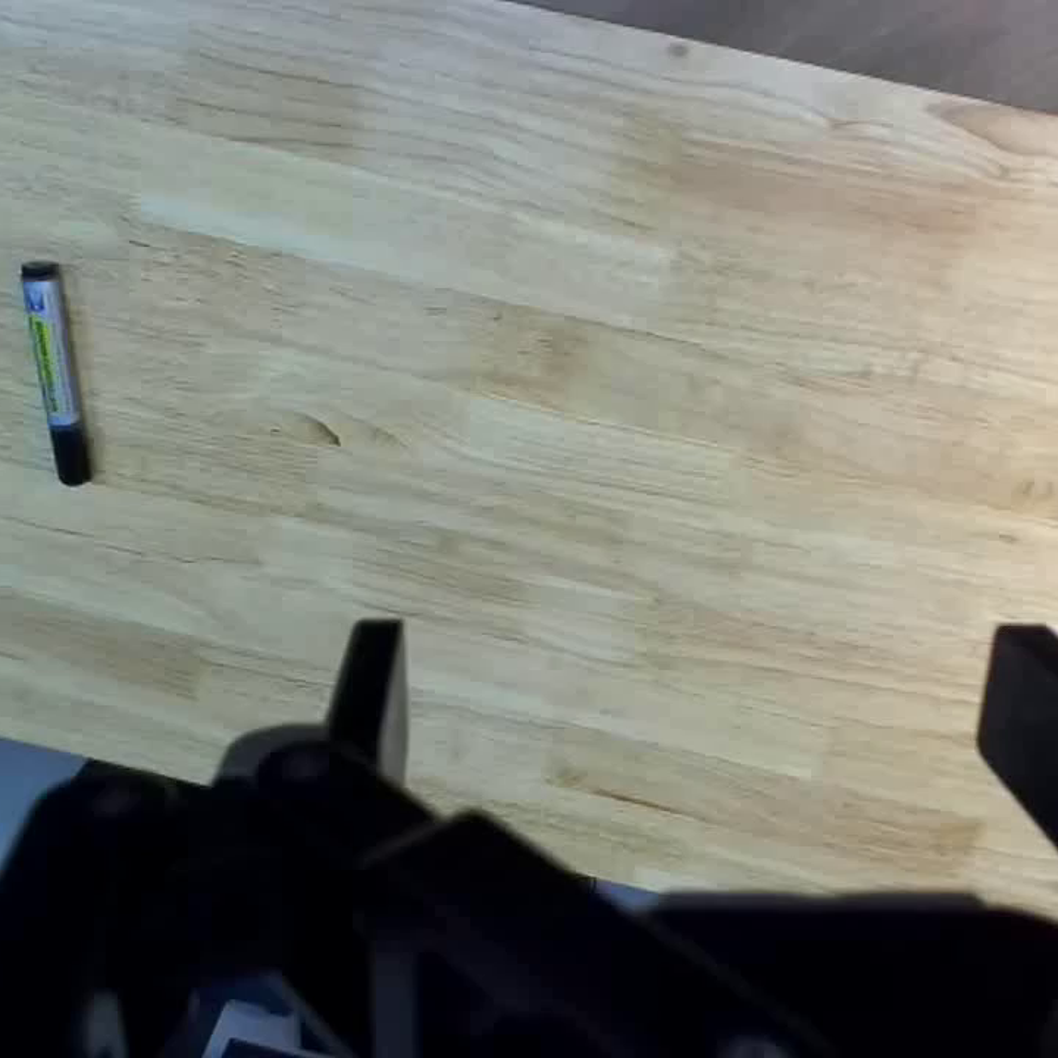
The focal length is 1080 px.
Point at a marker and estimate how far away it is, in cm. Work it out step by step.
Position in the image: (55, 372)
Edges: (37, 262), (75, 485)
Span in pixels = sqrt((75 - 37)^2 + (485 - 262)^2) = 226 px
True span: about 12.9 cm
Distance from the camera = focal length * true span / span in pixels = 1080 * 12.9 / 226 = 61.6 cm
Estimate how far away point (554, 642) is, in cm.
65.5
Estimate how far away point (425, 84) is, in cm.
52.1
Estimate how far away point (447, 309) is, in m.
0.570
